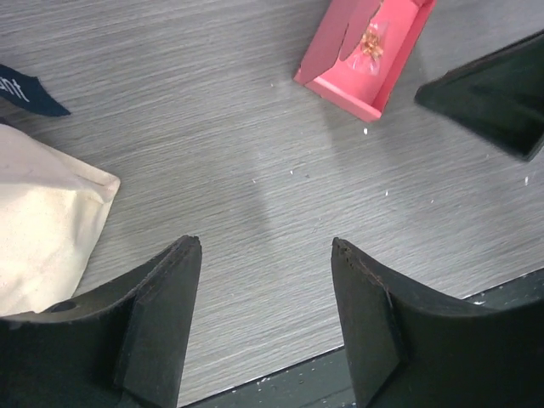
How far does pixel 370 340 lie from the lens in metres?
0.095

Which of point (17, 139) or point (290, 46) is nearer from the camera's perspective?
point (17, 139)

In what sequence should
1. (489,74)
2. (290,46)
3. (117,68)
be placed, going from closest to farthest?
(489,74), (117,68), (290,46)

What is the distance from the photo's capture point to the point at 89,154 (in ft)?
0.882

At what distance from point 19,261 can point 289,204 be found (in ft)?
0.654

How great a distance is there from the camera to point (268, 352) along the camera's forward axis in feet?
0.999

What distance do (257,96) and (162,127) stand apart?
0.085 metres

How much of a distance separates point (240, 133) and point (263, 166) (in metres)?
0.035

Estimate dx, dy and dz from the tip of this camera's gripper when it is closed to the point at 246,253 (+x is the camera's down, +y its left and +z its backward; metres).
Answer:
(0.024, 0.020, -0.147)

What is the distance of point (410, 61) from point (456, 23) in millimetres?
63

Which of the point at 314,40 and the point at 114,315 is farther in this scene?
the point at 314,40

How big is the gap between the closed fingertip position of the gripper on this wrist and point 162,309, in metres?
0.060

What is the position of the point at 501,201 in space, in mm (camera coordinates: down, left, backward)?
(-5, -235, -339)

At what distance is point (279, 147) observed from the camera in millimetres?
296

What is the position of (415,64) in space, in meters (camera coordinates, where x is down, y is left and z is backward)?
(-0.135, -0.135, -0.315)

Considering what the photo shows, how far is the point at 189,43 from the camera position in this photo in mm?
278

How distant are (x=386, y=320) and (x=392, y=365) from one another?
10mm

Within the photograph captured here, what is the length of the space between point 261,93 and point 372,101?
0.104 meters

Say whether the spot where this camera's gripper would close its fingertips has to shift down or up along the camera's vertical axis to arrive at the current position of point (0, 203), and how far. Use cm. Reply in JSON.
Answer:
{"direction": "up", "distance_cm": 1.9}

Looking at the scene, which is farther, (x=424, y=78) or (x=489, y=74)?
(x=424, y=78)

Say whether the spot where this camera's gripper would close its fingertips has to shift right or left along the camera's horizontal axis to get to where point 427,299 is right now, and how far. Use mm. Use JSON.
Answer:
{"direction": "right", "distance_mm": 41}

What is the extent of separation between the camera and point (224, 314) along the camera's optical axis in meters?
0.296

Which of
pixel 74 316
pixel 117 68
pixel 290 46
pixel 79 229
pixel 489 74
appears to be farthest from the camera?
pixel 290 46

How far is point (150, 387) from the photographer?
89 mm

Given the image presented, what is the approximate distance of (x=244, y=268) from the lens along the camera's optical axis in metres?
0.296

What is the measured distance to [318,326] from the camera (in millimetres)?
312

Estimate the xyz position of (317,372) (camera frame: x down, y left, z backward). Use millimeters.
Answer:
(158, -42, -313)
